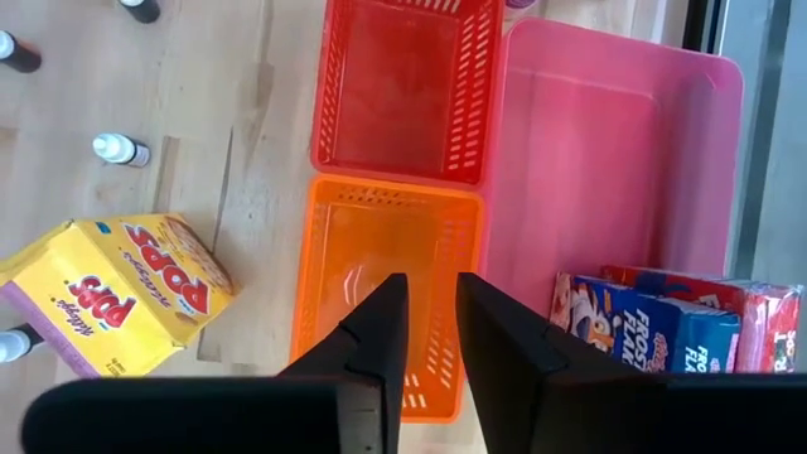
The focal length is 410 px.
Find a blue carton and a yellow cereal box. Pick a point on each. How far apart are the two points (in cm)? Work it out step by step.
Blue carton: pixel (665, 334), depth ≈ 23.1 cm
Yellow cereal box: pixel (119, 285), depth ≈ 17.3 cm
Difference in the image plane ≈ 27.1 cm
Depth difference = 23.1 - 17.3 = 5.8 cm
Distance = sqrt(difference in the image plane^2 + depth difference^2) = sqrt(27.1^2 + 5.8^2) = 27.7 cm
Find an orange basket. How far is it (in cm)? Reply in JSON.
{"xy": [385, 227], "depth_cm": 31.5}
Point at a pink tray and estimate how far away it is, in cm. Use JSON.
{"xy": [609, 188], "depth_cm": 34.9}
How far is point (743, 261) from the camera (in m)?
1.346
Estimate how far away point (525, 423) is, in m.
0.067
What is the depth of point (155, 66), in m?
0.284
